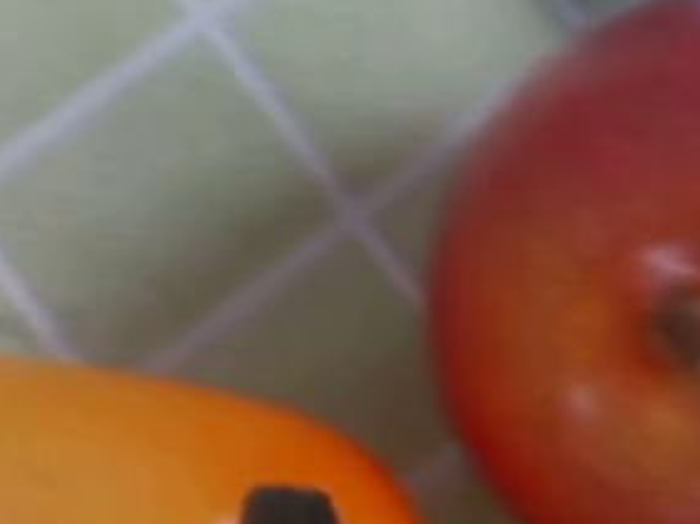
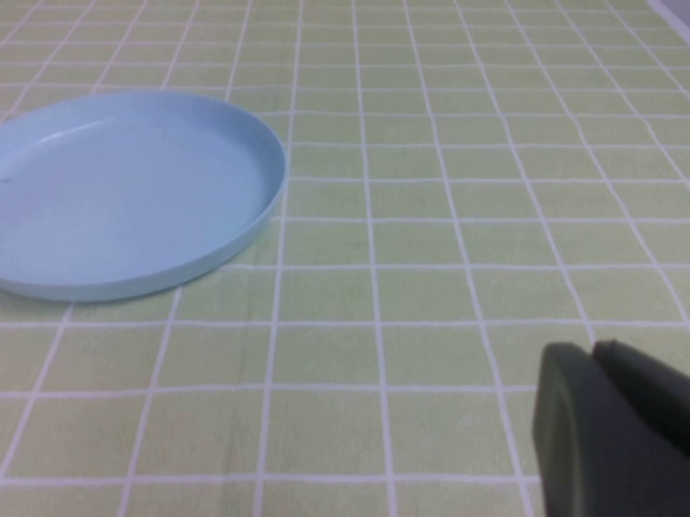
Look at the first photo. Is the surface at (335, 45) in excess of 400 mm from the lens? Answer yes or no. no
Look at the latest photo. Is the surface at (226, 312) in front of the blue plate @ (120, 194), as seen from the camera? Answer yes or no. yes
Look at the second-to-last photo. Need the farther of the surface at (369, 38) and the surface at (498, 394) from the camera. The surface at (369, 38) lies farther out.
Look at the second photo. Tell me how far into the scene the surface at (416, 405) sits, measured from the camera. Looks like 289 mm.
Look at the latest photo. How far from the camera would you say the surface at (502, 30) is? Its depth is about 604 mm.
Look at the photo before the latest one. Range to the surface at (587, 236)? Roughly 177 mm from the viewpoint.
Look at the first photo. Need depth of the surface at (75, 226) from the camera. It's roughly 224 mm from the lens.
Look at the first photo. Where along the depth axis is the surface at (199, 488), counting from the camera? Somewhere near 174 mm.
